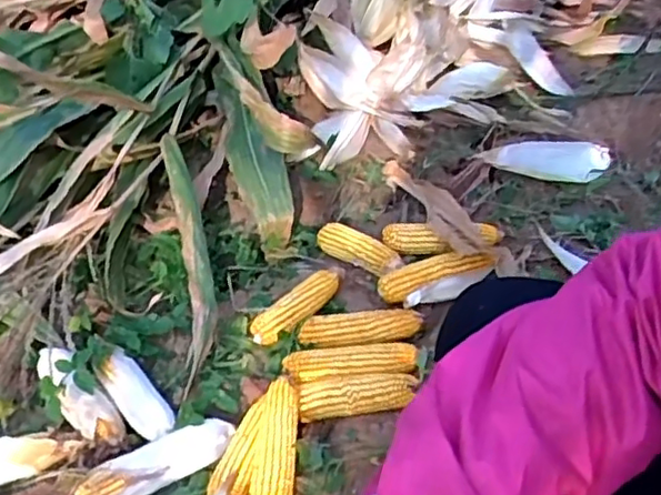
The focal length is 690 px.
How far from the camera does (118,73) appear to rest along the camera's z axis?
132.0 centimetres

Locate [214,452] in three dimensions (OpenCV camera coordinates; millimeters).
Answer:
(-147, 262, 883)

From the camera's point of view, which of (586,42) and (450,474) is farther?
(586,42)

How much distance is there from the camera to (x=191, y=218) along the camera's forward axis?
1.078m

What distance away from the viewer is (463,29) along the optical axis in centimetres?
135.2

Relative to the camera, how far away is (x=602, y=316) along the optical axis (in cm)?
35.9

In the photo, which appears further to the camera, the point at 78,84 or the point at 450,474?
the point at 78,84

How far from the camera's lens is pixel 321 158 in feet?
4.234

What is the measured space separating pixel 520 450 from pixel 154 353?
76.6cm

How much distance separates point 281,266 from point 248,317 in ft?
0.391

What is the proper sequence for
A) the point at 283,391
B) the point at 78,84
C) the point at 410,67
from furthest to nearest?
the point at 410,67 → the point at 78,84 → the point at 283,391

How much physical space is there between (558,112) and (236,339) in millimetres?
749

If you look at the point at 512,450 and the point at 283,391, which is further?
the point at 283,391

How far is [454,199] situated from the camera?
1.128m

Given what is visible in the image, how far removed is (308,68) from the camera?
1331mm

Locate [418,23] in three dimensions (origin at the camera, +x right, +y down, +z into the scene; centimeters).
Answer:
(16.7, -42.3, 129.0)

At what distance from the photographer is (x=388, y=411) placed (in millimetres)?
880

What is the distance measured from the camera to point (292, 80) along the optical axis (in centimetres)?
145.2

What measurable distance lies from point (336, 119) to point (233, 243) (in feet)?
1.146

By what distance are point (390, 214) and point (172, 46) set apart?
582mm

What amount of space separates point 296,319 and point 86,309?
36.9cm

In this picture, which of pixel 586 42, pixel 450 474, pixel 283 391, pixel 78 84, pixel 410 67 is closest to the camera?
pixel 450 474

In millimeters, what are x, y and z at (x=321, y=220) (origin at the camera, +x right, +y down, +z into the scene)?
(-15, -50, 1259)
